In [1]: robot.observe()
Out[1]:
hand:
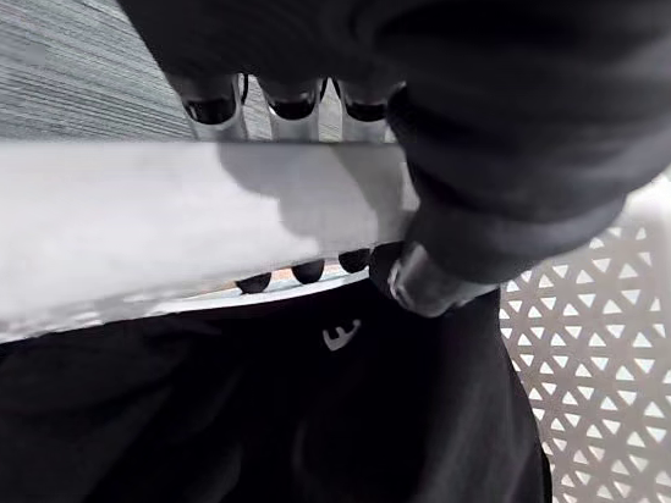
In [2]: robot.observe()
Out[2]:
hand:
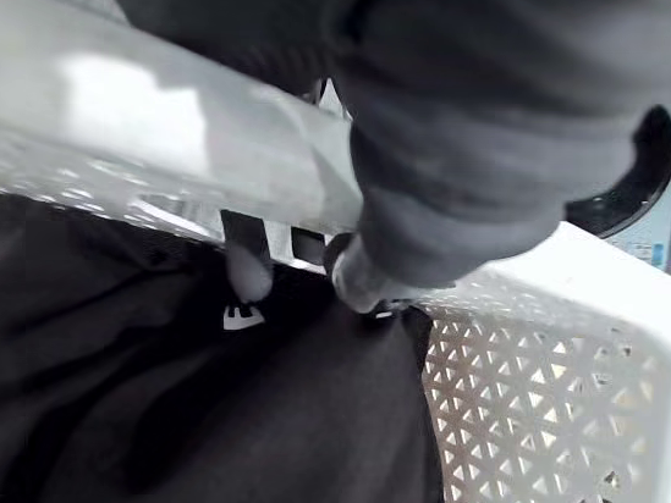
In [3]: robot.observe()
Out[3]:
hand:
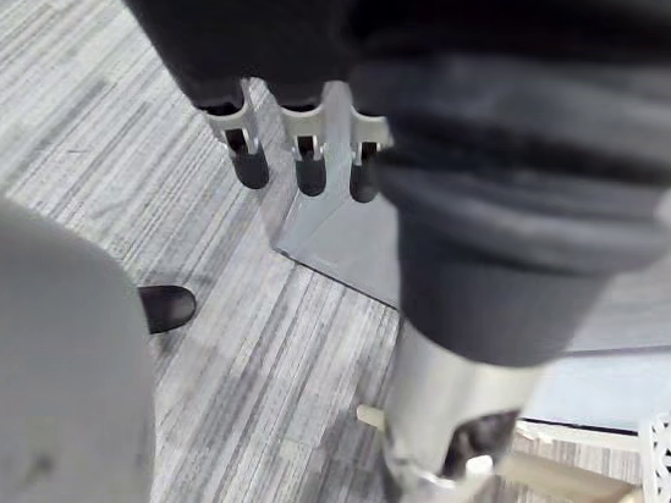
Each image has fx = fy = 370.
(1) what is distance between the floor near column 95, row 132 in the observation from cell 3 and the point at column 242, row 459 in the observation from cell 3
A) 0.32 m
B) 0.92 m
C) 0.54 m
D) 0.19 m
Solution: C) 0.54 m
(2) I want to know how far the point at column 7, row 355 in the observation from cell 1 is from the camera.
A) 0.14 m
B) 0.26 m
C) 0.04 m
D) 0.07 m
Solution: A) 0.14 m
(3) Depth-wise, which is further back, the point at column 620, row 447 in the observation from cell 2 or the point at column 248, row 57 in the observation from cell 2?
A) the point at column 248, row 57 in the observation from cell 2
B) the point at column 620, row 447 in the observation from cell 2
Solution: B) the point at column 620, row 447 in the observation from cell 2
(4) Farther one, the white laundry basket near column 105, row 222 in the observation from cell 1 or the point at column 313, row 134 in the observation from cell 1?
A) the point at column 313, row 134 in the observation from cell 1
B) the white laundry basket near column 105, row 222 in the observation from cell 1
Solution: A) the point at column 313, row 134 in the observation from cell 1
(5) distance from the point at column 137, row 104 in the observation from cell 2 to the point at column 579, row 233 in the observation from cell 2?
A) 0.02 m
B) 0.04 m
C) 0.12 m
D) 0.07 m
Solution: C) 0.12 m
